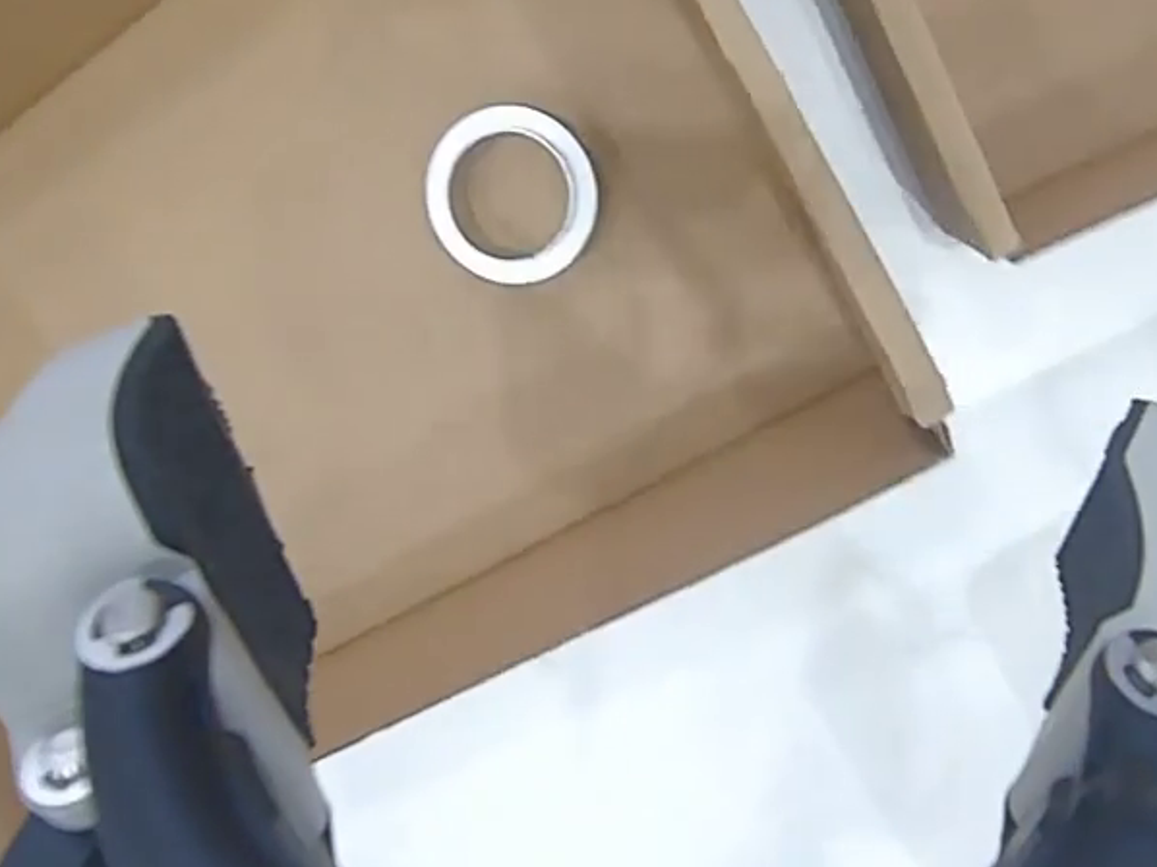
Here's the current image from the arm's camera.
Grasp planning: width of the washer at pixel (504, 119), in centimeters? I'd say 5.0 cm.
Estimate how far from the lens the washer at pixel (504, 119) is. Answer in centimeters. That's 25.2 cm.
